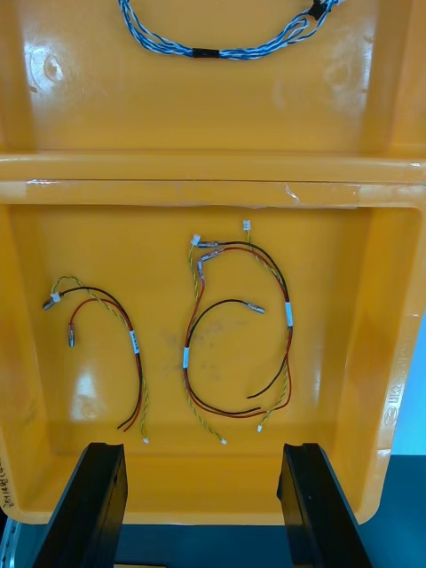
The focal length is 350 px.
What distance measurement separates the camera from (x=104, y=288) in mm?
311

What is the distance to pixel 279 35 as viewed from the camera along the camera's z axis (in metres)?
0.246

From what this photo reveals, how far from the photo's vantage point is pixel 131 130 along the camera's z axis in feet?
0.877

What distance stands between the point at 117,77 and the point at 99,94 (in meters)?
0.018

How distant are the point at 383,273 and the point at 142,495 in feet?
0.978

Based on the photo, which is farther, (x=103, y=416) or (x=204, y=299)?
(x=103, y=416)

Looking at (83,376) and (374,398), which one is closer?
(374,398)

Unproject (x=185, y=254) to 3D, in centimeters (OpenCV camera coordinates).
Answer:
(-1.7, -2.5, 30.1)

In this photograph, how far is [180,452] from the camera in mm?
373

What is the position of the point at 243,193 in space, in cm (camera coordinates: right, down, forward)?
(2.4, -5.7, 22.2)

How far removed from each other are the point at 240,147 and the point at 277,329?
162 millimetres

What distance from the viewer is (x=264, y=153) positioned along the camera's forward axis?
272 mm

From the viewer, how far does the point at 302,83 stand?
257 mm

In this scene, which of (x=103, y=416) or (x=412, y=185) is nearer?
(x=412, y=185)

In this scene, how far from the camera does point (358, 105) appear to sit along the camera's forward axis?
0.861 feet

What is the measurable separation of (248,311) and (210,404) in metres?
0.107

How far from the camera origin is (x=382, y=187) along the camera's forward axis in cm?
22.1
